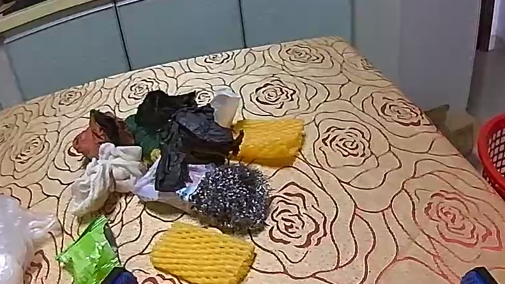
If paint floods the photo upward from the bottom, does the steel scourer stay clear of it longer than the green wrapper?
yes
Taking horizontal pixel position as a number rising toward the right, does the white rag score higher than the steel scourer?
no
To drag the green wrapper toward the middle of the image, which side of it do you hold, right or left?
right
Listing them right to left as the camera sees them, which should I name first, the steel scourer or the green wrapper?
the steel scourer
